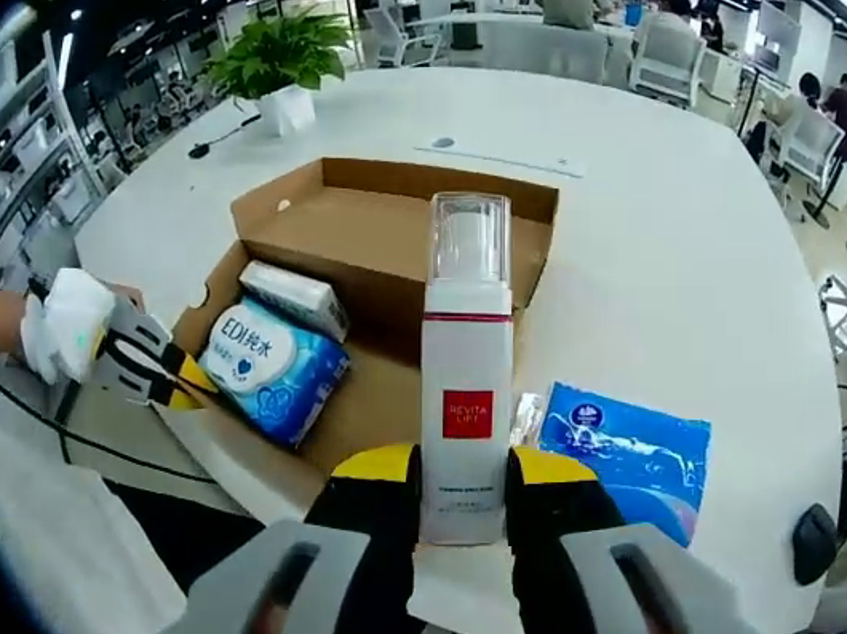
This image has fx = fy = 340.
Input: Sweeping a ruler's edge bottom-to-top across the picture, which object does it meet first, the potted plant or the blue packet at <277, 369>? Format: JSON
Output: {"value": "the blue packet"}
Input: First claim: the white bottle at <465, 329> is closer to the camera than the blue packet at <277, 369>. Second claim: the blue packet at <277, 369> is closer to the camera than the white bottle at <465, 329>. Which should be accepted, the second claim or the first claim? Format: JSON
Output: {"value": "the first claim"}
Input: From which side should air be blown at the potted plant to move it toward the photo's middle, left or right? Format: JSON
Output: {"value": "left"}
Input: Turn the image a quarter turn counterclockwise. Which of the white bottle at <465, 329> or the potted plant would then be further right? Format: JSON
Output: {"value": "the white bottle"}
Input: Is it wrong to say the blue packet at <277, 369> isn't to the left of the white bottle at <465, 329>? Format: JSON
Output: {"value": "yes"}
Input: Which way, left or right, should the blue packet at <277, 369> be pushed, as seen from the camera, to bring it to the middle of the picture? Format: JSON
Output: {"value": "right"}
